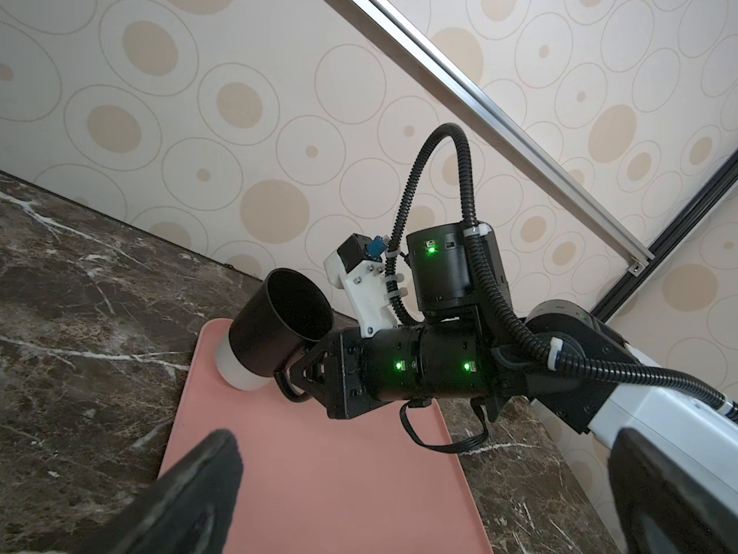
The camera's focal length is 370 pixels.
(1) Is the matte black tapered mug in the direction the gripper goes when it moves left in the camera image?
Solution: Yes.
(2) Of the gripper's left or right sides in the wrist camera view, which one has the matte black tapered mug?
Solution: Left.
